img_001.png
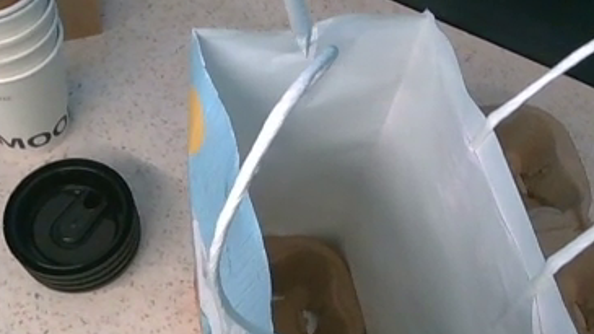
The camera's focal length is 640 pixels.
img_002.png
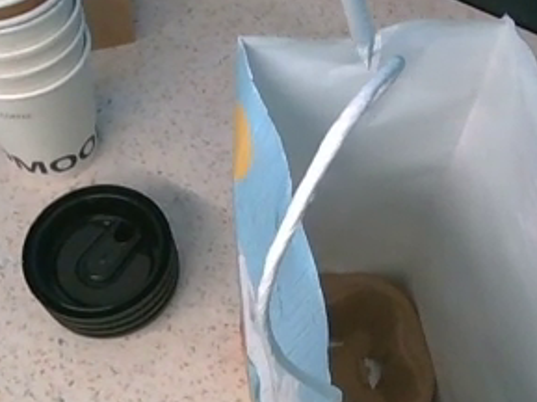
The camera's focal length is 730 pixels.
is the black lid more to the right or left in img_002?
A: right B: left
B: left

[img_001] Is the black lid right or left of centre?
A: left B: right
A: left

